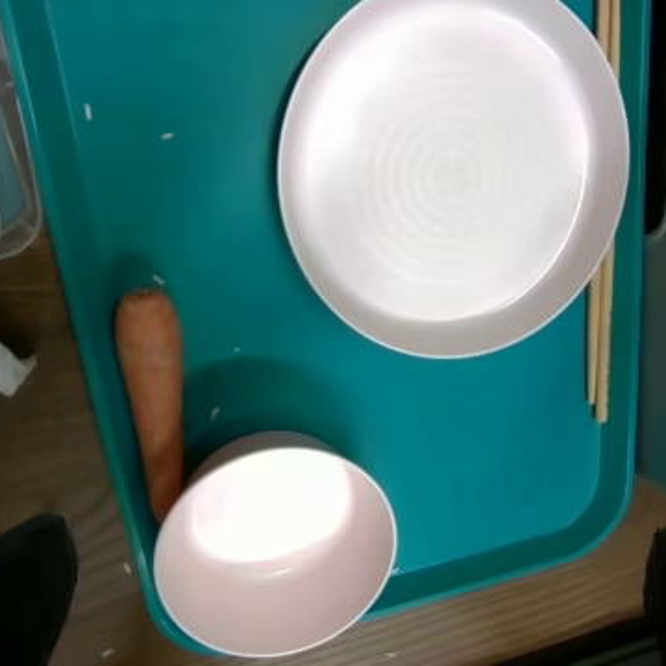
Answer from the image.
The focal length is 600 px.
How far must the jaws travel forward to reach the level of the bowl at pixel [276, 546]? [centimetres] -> About 17.9 cm.
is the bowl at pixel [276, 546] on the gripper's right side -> No.
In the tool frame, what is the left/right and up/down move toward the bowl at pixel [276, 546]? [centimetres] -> Left: 4.7 cm, down: 18.3 cm.
